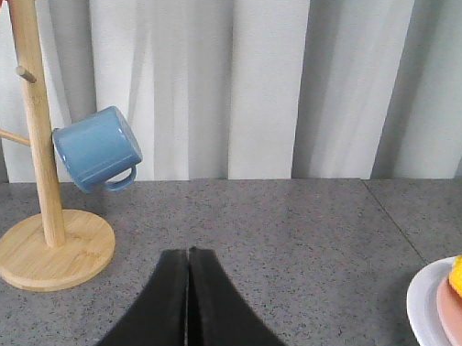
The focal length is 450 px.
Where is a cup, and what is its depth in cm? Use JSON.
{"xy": [98, 147], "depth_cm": 44.5}
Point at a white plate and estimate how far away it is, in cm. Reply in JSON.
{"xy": [422, 309], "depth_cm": 41.2}
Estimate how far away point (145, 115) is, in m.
0.613
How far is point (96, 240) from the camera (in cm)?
52.6
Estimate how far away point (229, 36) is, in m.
0.581
